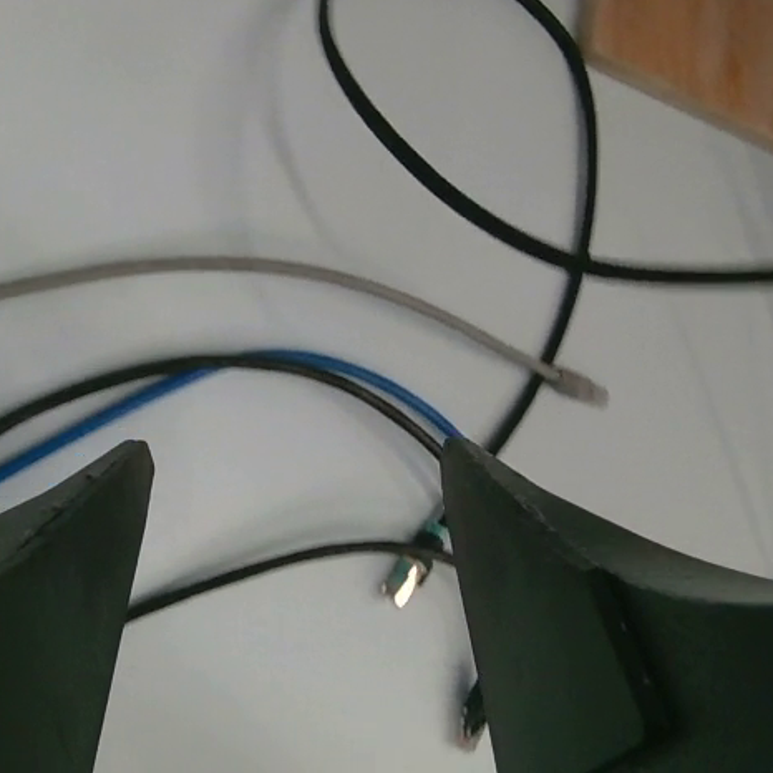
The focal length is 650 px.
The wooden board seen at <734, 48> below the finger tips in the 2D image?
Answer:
No.
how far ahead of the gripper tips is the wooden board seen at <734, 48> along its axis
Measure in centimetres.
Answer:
32.8 cm.
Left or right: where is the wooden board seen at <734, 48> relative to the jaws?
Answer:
Right.
